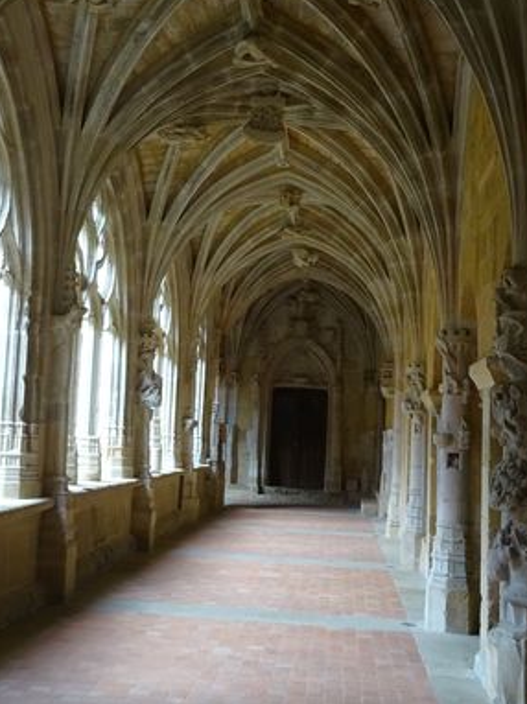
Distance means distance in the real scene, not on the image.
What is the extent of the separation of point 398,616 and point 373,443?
2018 cm

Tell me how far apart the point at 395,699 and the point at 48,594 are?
4132 millimetres

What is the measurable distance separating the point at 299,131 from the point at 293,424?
18.8 metres

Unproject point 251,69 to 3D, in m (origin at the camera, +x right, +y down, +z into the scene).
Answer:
(-0.14, -3.26, 10.48)

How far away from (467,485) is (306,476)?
2284cm

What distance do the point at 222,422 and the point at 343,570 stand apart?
1329cm

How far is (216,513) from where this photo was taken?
22.0 metres

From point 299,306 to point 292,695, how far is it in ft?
77.2

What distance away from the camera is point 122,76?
9378mm

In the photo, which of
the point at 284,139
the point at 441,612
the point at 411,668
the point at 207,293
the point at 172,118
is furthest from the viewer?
the point at 207,293

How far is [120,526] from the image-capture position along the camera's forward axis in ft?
42.0

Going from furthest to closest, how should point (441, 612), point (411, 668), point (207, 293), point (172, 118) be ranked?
point (207, 293), point (172, 118), point (441, 612), point (411, 668)

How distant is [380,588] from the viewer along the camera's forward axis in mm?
11253

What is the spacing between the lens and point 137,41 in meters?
9.18

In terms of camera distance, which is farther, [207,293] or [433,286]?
[207,293]

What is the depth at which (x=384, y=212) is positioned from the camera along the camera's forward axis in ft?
47.1

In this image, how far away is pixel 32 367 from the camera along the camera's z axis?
932 cm

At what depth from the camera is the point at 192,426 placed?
63.2ft

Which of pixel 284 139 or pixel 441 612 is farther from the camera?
pixel 284 139

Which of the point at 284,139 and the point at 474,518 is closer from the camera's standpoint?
the point at 474,518

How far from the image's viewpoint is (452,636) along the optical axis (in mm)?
8548

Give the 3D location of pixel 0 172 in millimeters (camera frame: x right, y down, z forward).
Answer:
(-2544, -1740, 8769)

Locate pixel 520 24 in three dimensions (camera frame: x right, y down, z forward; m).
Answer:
(1.54, -1.97, 5.49)
